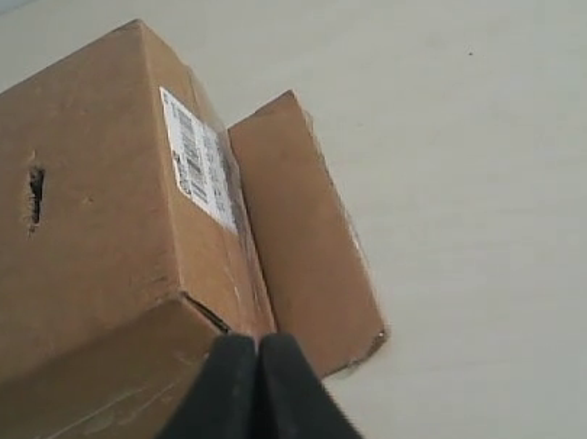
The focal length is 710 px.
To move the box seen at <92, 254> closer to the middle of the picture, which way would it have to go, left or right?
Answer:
right
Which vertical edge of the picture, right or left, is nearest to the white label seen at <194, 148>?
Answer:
left
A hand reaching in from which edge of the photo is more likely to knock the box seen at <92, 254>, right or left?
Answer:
left
